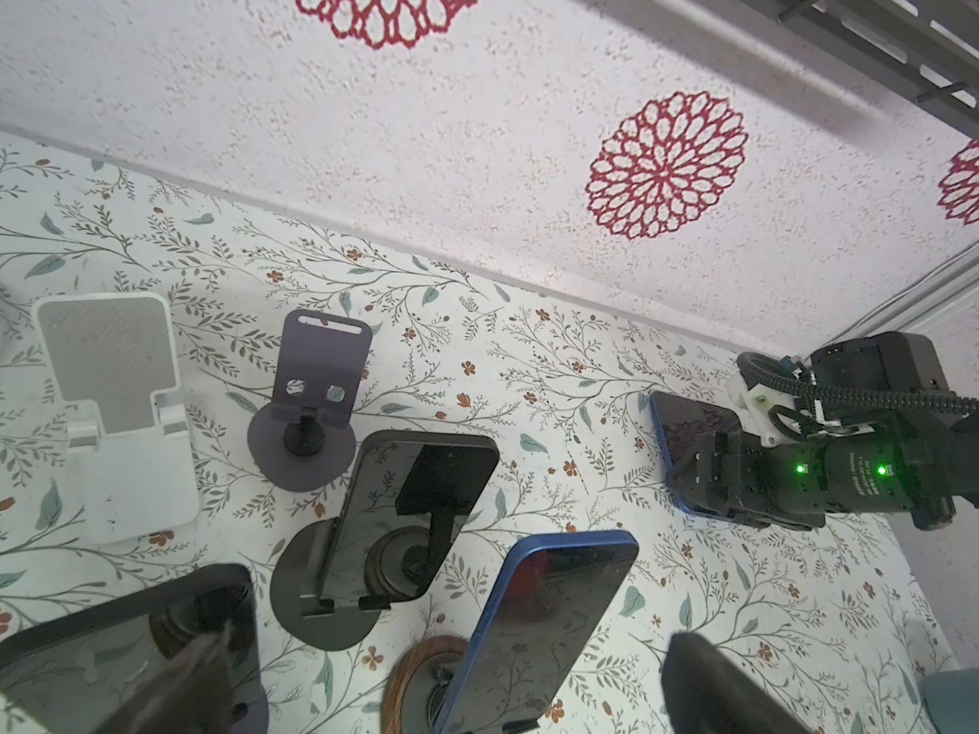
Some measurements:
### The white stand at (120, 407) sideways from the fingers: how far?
Left by 213 millimeters

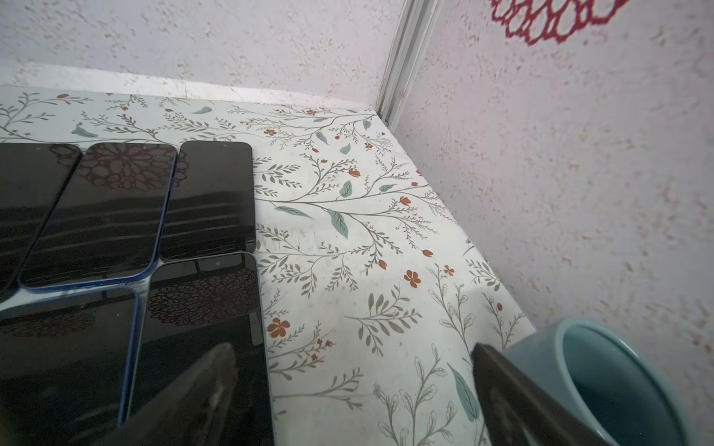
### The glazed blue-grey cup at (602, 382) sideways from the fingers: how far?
Right by 174 millimeters

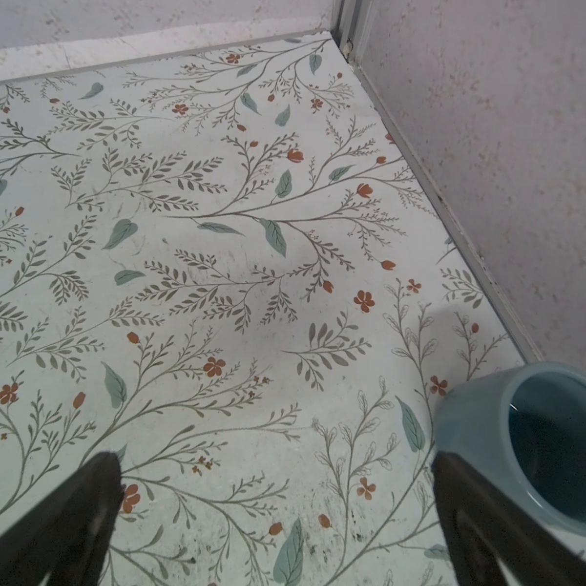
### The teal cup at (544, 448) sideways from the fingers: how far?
Right by 178 millimeters

